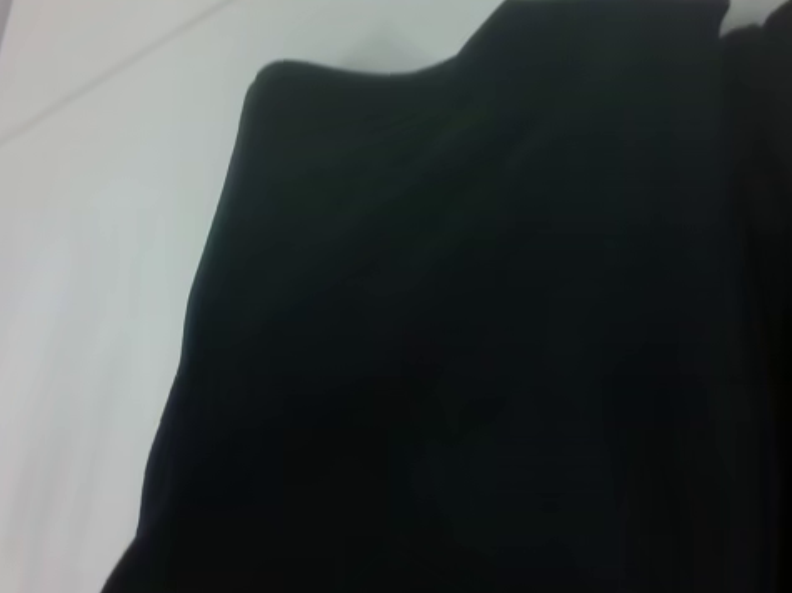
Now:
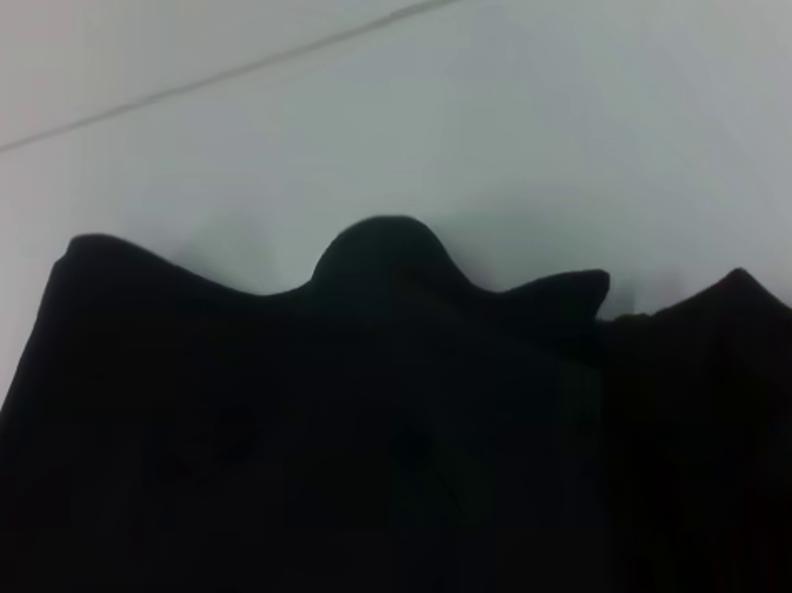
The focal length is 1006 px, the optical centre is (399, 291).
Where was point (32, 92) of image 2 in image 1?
out of view
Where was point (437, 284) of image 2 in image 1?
[566, 52]
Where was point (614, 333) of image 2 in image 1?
[727, 59]
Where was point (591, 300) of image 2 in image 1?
[706, 35]
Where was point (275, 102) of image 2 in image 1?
out of view
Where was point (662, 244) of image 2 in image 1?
out of view
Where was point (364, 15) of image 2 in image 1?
out of view
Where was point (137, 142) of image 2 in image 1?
out of view
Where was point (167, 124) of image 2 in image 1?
out of view
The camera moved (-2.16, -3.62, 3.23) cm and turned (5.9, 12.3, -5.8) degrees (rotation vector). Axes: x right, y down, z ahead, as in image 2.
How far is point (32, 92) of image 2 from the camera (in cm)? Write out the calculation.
In image 1: out of view, so can't triangulate
Depth: about 49.4 cm
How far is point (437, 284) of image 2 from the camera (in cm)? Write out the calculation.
In image 1: (566, 52)
Lens distortion: small
Corrected for the turn = (566, 52) rotated by (-5.9, -12.3, 5.8) degrees = (365, 169)
Shift in y = 169 - 284 = -115 px
Pixels from centre = 169 - 291 = -122 px
Depth = (focal length * move down - pixels from centre * move ahead) / shift = (1006 * (-3.62) - (-122) * 3.23) / (-115) = (-3641.72 - (-394.06)) / (-115) = -3247.66 / (-115) = 28.2 cm
